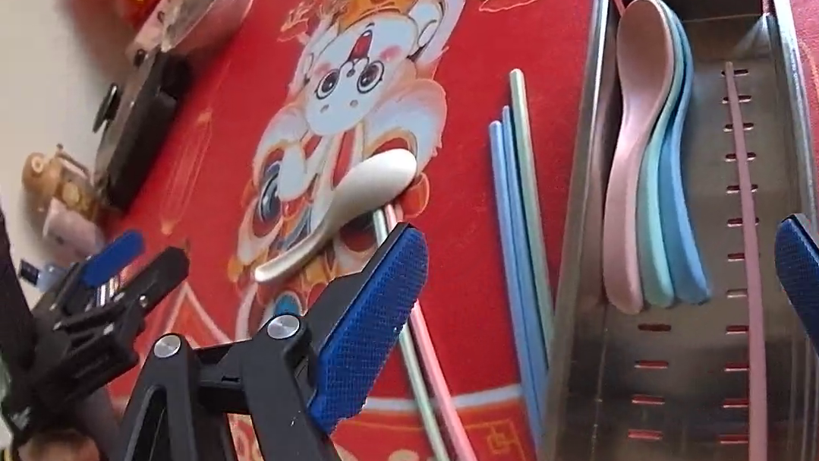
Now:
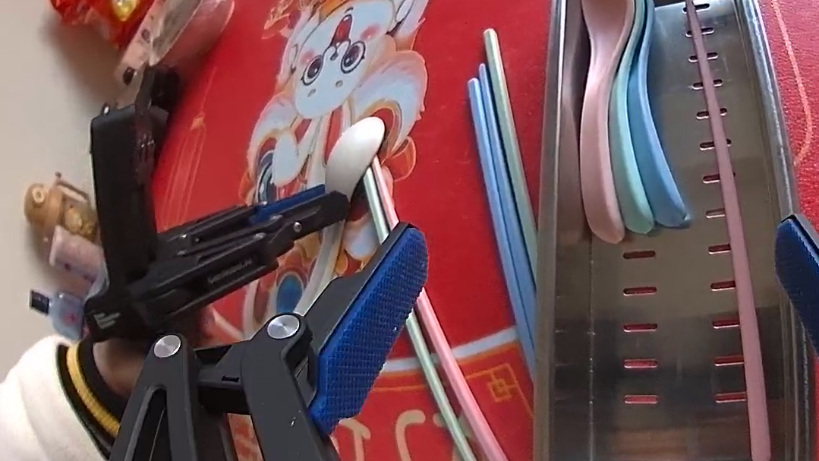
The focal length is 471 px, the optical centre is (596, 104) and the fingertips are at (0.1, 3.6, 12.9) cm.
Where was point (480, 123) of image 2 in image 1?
[500, 170]
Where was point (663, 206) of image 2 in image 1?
[684, 281]
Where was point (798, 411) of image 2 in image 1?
out of view
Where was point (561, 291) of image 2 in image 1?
[574, 356]
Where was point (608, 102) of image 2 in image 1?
[638, 168]
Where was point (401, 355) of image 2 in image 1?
[398, 394]
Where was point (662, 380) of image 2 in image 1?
[665, 451]
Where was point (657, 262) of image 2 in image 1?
[672, 336]
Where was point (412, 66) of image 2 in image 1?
[431, 97]
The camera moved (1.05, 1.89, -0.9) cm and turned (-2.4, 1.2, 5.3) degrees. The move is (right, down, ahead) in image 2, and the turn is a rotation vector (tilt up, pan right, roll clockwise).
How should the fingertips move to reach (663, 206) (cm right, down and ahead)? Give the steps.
Match in image 1: (684, 281)
Lens distortion: too large to triangulate
Depth ≈ 18.9 cm
Right of the camera ≈ 2.8 cm
Down from the camera ≈ 4.2 cm
Offset = (right, down, depth) - fingertips = (2.8, 4.2, 18.9) - (0.1, 3.6, 12.9) = (2.7, 0.6, 6.0) cm
Would closing now pinch that exact spot? no
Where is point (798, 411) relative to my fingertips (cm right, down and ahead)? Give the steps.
Match in image 1: out of view, so can't triangulate
Depth ≈ 11.4 cm
Right of the camera ≈ 6.4 cm
Down from the camera ≈ 9.6 cm
Offset = (right, down, depth) - fingertips = (6.4, 9.6, 11.4) - (0.1, 3.6, 12.9) = (6.3, 6.0, -1.5) cm
Would closing now pinch that exact spot? no
